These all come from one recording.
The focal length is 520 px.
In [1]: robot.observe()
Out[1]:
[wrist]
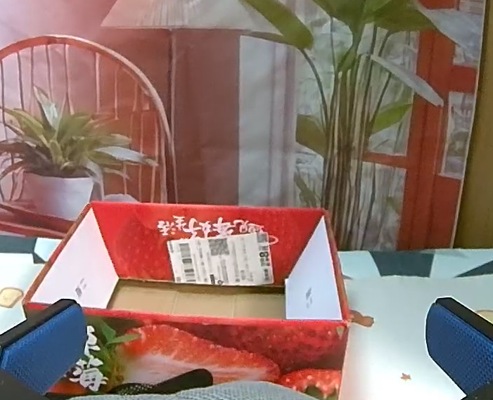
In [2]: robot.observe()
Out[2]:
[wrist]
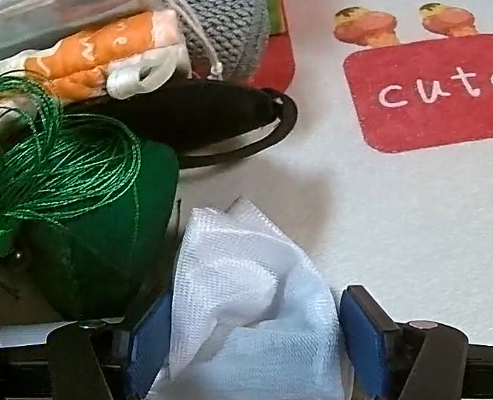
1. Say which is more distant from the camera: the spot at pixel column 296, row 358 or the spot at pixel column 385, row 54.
The spot at pixel column 385, row 54 is the more distant one.
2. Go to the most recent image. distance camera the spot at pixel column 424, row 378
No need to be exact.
It's about 8 centimeters away.
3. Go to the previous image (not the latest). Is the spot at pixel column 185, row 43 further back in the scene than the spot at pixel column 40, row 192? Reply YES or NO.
NO.
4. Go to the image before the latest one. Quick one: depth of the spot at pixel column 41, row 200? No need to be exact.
96 centimeters.
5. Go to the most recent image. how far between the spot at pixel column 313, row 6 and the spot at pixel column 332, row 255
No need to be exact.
~18 centimeters
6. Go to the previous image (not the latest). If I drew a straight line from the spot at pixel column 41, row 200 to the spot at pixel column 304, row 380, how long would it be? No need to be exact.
Estimated: 67 centimeters.
